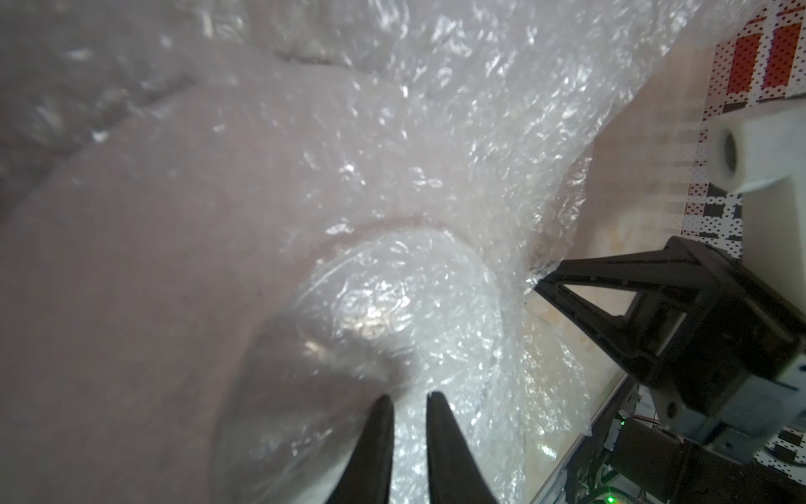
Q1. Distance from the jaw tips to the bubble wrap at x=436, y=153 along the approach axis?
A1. 3.8 centimeters more.

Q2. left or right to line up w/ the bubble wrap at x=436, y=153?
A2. Right, I think.

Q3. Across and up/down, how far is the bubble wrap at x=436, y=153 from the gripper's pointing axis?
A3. Shift 1.0 centimeters to the right and 7.2 centimeters up.

